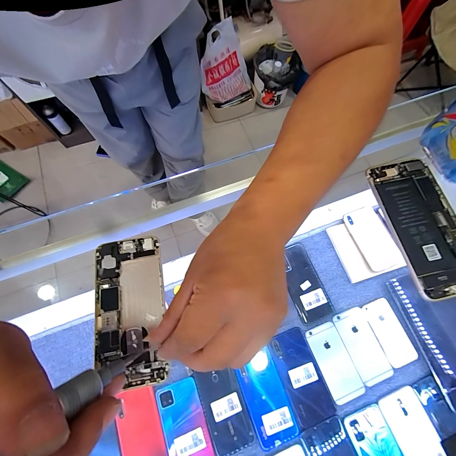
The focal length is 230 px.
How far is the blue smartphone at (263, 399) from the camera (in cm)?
43.5
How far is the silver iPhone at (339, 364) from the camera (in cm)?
45.9
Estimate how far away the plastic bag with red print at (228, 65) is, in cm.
126.0
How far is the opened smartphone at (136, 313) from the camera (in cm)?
22.9
